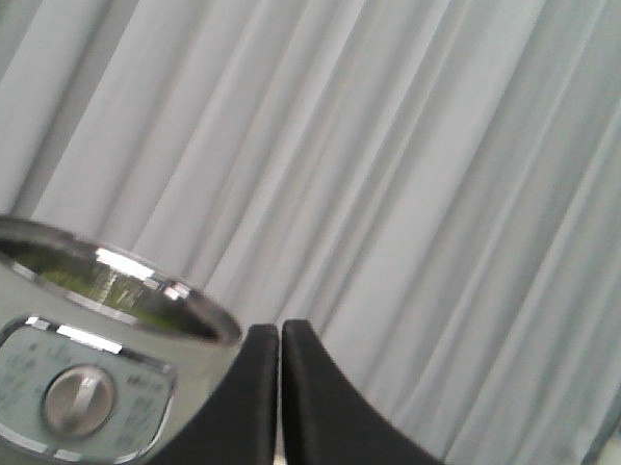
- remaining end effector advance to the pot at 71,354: 0.166 m
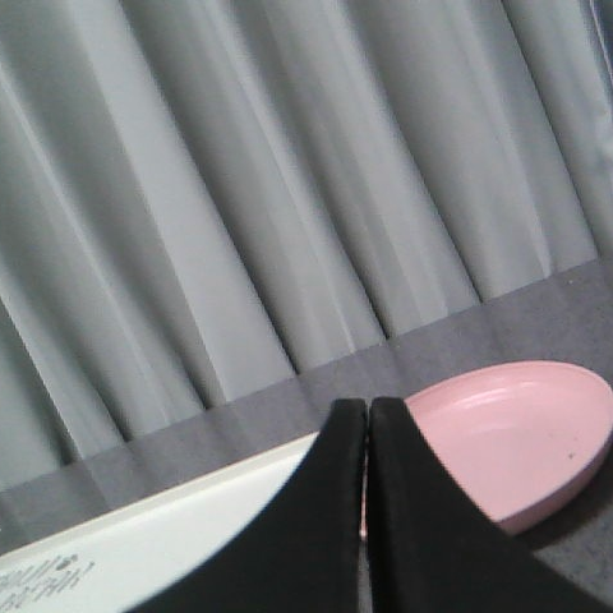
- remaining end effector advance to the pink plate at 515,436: 0.272 m
